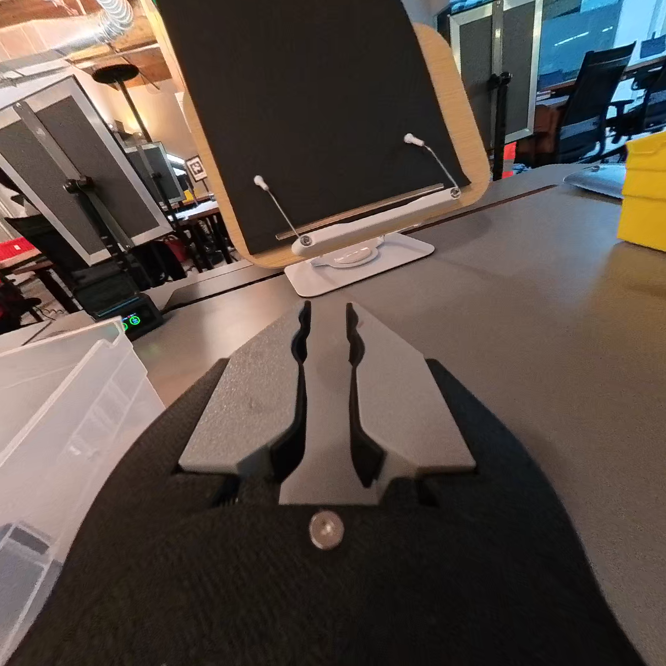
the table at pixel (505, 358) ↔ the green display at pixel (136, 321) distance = 473 millimeters
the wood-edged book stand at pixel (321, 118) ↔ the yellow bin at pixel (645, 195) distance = 354 millimeters
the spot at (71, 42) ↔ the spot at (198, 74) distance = 5514 millimeters
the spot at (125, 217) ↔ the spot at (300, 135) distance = 564 millimeters
